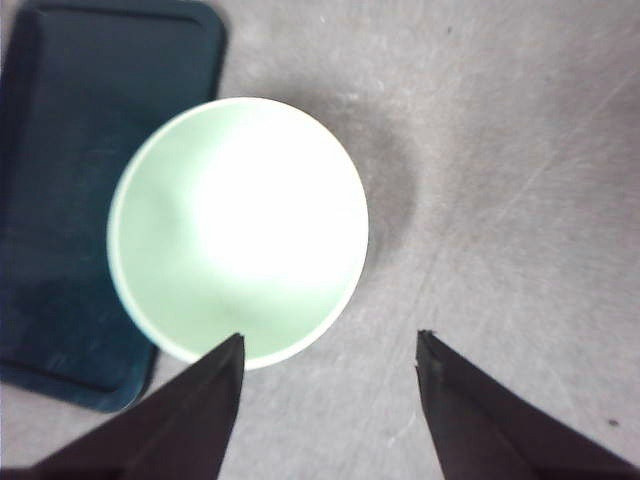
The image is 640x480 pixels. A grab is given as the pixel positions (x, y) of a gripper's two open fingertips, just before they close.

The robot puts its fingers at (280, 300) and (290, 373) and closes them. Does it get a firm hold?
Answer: Yes

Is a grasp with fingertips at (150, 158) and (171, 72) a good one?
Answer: No

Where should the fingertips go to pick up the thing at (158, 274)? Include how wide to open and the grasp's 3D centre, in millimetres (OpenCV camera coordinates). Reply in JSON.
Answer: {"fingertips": [[206, 369], [227, 307]], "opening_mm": 37, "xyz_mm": [-64, 57, 260]}

